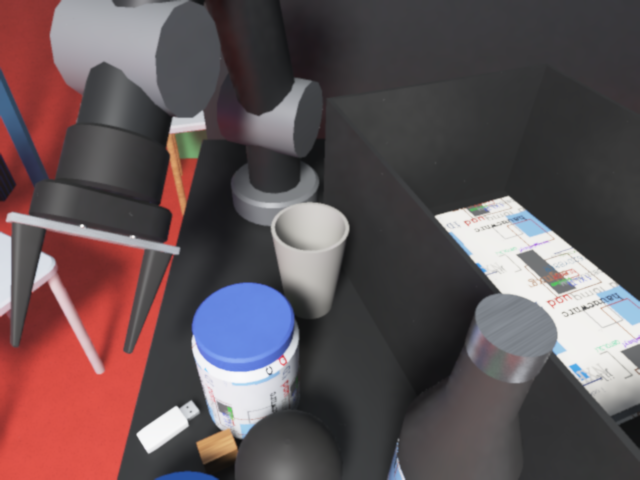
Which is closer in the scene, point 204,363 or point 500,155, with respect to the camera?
point 204,363

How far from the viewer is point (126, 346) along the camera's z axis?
35.6 cm

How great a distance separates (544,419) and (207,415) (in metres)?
0.259

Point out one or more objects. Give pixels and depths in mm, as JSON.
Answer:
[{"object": "cup", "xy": [310, 268], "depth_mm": 412}, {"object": "USB stick", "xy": [167, 426], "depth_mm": 379}]

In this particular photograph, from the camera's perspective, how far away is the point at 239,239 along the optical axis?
55.6 centimetres

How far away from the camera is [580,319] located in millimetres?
401

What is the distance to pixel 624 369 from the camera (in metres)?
0.362

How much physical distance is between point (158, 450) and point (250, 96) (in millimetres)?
325

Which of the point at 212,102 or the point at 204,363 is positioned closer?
the point at 204,363

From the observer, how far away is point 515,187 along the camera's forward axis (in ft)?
2.004

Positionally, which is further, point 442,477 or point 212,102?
point 212,102

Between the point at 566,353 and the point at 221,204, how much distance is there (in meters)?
0.413

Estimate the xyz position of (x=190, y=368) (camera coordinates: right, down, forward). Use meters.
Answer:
(-0.116, 0.115, 0.428)

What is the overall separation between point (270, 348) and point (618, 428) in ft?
0.642

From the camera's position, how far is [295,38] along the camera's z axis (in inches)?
28.20

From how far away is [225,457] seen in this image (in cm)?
35.4

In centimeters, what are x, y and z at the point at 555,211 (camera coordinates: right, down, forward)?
(27.4, -3.3, 55.7)

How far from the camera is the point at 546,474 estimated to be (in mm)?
267
